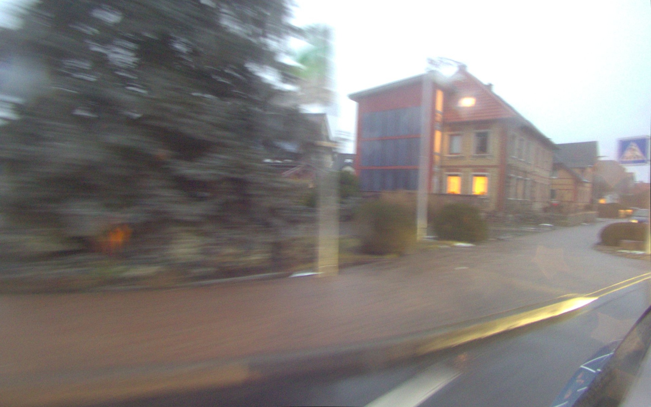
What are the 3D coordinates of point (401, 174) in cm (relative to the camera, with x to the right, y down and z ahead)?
(603, -182, 2528)

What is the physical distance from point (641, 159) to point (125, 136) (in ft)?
44.3

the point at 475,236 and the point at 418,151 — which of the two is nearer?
the point at 475,236

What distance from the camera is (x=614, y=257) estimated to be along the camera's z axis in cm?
887

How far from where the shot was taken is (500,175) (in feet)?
77.2

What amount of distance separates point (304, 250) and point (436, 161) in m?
20.4

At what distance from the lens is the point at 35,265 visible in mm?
5678

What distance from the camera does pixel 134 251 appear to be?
654 cm

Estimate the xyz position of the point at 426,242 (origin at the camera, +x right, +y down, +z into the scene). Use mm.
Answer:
(3078, 1213, 9861)

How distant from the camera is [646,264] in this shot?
8.17 meters

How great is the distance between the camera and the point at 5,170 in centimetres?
669

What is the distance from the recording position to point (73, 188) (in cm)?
603

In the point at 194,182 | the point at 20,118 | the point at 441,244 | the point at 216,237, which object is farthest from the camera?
the point at 441,244

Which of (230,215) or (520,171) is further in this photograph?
(520,171)

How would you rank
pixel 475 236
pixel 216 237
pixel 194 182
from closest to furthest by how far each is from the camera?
1. pixel 216 237
2. pixel 194 182
3. pixel 475 236

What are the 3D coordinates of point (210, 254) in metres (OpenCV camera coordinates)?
(-2.22, 1.05, 6.75)

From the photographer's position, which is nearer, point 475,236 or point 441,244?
point 441,244

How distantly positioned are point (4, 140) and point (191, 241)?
325 centimetres

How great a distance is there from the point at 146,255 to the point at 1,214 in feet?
10.3

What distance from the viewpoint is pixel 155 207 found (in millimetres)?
6511

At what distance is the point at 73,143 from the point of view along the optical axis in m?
4.77

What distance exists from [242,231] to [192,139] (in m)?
2.23

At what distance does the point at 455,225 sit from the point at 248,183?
727 centimetres
